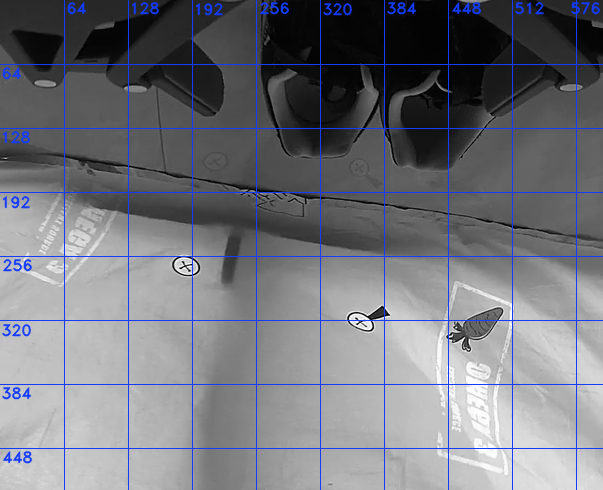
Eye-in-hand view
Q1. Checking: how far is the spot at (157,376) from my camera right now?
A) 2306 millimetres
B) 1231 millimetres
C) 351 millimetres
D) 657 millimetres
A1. C

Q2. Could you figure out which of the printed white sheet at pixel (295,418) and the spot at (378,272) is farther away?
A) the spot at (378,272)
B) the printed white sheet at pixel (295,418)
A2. A

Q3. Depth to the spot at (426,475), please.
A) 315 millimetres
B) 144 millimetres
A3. A

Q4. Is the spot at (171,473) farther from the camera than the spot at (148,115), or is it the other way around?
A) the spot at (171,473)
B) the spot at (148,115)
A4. B

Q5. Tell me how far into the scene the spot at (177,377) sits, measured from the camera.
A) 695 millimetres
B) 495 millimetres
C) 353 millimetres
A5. C

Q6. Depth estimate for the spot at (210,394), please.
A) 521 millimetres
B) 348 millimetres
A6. B

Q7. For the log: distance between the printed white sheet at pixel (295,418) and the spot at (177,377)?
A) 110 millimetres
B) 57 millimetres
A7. A

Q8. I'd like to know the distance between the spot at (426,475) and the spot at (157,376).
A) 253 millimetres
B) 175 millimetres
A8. A

